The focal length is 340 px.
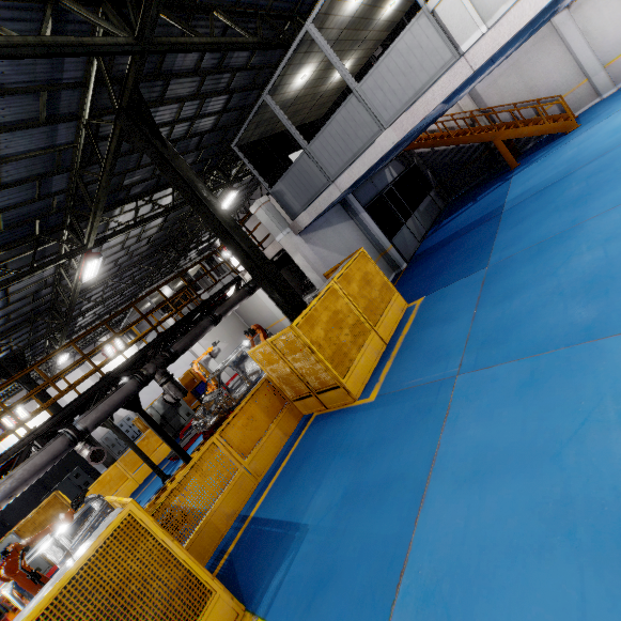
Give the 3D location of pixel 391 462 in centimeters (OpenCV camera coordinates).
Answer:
(124, 230, 526)

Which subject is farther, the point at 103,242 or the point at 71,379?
the point at 71,379

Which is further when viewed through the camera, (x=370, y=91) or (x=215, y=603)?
(x=370, y=91)

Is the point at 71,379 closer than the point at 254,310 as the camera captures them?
No

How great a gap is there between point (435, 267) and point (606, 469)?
884cm

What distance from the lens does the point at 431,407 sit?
565 cm

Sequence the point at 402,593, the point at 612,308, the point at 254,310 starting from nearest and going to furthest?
the point at 402,593
the point at 612,308
the point at 254,310

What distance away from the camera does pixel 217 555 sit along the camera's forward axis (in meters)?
6.53

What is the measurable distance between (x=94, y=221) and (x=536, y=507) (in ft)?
39.8

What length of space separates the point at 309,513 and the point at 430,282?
7.46m

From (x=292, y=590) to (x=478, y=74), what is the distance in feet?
40.6

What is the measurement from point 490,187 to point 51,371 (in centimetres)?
2974

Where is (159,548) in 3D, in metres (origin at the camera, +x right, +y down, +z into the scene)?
(-1.99, 3.14, 4.59)

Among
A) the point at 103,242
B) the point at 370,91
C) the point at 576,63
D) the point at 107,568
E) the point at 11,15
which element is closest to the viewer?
the point at 107,568

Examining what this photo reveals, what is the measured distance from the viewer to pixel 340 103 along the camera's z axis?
1942cm

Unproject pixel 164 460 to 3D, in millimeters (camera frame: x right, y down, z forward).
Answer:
(-6870, 7005, 16232)

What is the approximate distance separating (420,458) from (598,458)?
2.11 meters

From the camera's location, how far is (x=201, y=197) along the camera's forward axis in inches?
293

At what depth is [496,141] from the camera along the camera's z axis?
14.9m

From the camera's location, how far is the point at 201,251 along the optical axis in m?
31.3

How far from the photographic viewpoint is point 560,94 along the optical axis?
47.9 feet

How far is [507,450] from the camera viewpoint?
404 cm

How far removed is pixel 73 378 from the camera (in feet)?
95.5
